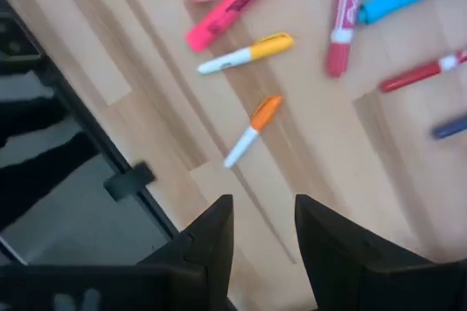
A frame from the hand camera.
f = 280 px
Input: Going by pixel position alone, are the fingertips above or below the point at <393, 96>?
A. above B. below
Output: B.
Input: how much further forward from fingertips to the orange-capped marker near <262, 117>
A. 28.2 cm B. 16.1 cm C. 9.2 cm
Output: B.
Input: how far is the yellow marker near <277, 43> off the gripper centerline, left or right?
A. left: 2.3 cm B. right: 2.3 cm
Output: B.
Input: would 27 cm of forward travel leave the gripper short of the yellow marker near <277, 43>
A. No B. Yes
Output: A.
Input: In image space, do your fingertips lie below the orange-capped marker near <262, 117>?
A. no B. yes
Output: B.
